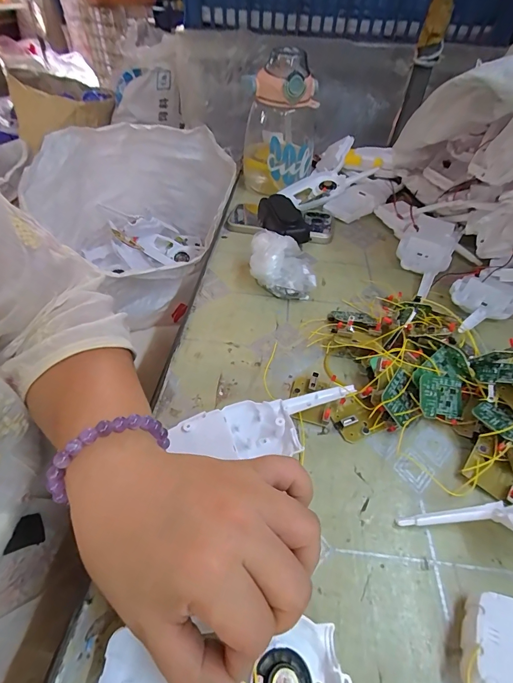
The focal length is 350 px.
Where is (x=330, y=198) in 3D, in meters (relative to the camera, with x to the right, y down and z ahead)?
(0.115, -0.221, 0.542)

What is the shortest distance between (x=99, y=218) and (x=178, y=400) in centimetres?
50.4

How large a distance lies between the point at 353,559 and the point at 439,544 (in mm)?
57

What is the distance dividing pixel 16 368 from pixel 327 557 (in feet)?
0.793

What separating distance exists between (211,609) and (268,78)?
0.584 metres

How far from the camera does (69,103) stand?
1.206 meters

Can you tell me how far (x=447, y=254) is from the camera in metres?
0.449

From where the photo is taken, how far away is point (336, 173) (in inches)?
22.67

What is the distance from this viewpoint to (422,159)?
0.480 metres

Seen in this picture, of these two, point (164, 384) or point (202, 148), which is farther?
point (202, 148)

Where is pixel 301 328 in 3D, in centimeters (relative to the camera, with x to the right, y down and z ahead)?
(4.5, -1.3, 35.4)

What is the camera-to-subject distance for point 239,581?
0.140 m

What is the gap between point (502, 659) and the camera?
16.8 centimetres

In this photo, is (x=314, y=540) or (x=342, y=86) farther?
(x=342, y=86)

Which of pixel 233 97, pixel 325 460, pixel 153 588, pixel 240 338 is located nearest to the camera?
pixel 153 588

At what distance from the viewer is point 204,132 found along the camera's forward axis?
600 millimetres

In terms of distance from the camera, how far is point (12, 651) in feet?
0.762

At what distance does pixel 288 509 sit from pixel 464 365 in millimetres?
207

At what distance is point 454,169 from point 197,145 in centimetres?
40.9

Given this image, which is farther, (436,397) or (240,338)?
(240,338)

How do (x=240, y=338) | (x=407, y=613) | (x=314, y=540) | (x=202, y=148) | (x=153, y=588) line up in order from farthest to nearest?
(x=202, y=148) → (x=240, y=338) → (x=407, y=613) → (x=314, y=540) → (x=153, y=588)

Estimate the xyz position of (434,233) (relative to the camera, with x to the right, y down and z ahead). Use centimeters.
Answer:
(23.1, -14.0, 45.4)

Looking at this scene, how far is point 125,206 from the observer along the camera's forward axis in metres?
0.663
